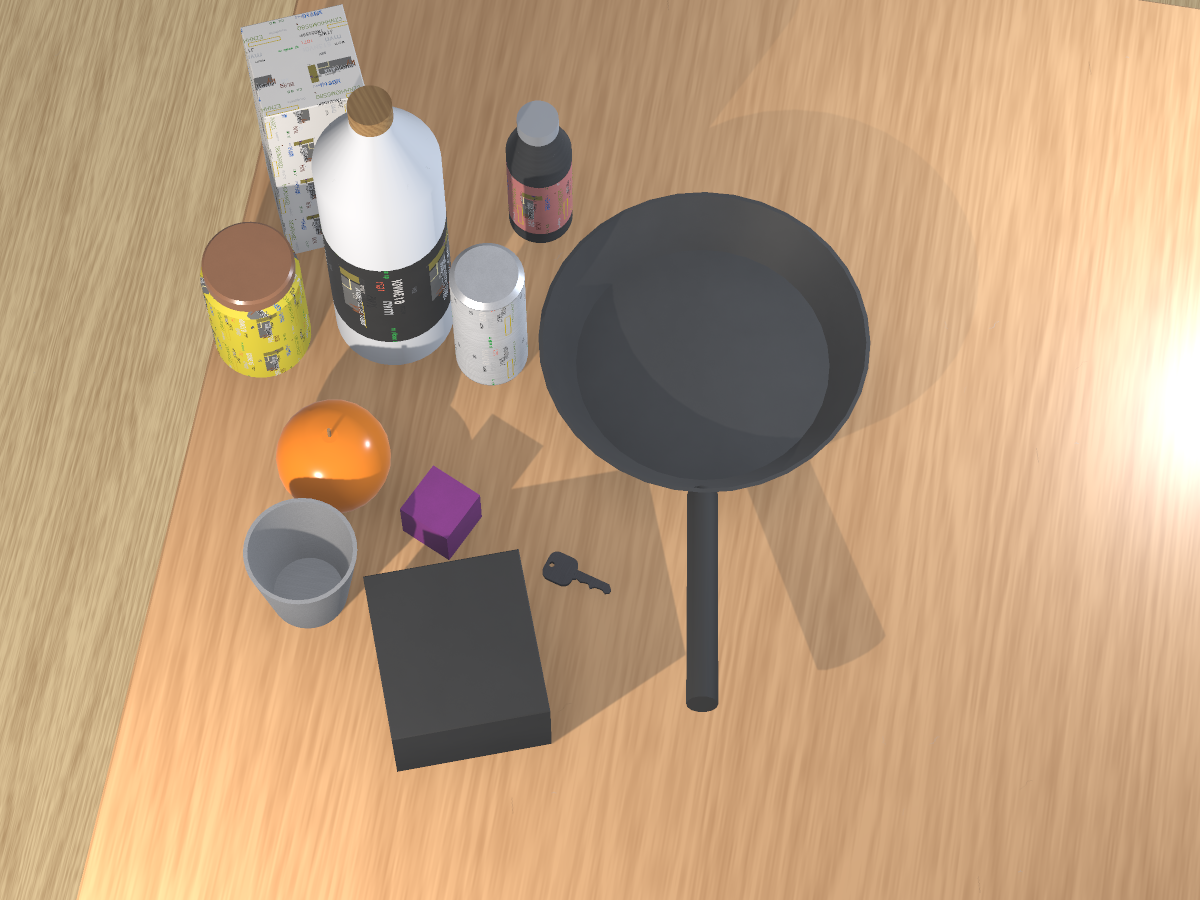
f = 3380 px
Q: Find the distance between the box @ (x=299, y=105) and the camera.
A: ~7.6 feet
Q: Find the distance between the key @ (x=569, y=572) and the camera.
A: ~7.9 feet
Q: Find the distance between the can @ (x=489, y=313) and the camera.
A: ~7.7 feet
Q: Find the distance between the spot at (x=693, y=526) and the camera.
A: ~7.8 feet
